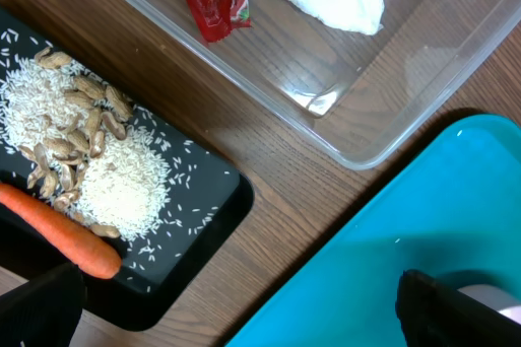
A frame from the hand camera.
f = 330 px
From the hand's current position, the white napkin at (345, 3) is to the right.
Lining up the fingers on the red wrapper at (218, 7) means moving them 15 millimeters left and 70 millimeters up.
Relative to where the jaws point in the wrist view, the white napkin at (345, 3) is 73 millimeters up.
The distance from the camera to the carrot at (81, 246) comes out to 293 millimeters.
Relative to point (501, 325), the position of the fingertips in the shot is higher.
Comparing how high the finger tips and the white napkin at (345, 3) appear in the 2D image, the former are lower.
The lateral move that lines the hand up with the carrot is 143 millimeters left.
